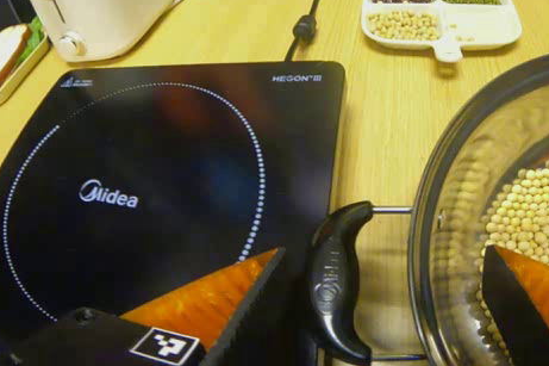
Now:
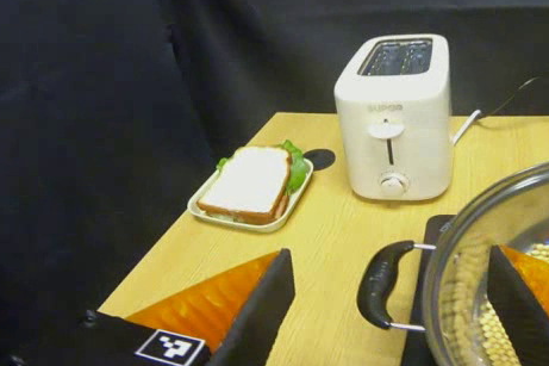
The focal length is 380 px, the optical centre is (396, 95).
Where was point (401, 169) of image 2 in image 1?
[74, 28]
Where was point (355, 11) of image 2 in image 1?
out of view
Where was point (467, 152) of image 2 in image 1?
[187, 7]
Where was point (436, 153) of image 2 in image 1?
[96, 6]
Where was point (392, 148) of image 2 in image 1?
[59, 7]
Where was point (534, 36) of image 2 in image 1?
out of view
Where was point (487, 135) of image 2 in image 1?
out of view
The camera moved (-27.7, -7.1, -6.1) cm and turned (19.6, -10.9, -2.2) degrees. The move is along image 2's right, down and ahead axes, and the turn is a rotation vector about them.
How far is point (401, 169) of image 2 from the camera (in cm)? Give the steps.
In image 1: (74, 28)
Lens distortion: too large to triangulate
Depth by eye ≈ 41.1 cm
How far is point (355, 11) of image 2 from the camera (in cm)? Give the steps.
In image 1: out of view, so can't triangulate
Depth by eye ≈ 64.3 cm
